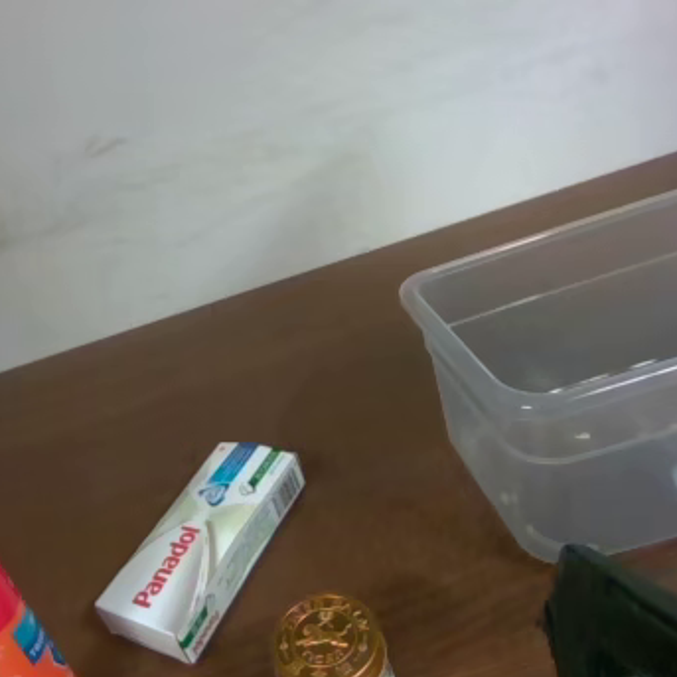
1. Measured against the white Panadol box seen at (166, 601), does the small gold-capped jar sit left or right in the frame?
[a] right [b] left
[a] right
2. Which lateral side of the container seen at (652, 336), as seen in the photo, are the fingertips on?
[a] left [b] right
[a] left
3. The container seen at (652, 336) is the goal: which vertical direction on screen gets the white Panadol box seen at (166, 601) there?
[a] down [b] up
[b] up
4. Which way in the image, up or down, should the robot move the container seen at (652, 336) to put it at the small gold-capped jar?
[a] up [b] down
[b] down
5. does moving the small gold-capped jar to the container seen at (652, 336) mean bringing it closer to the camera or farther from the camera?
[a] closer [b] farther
[b] farther
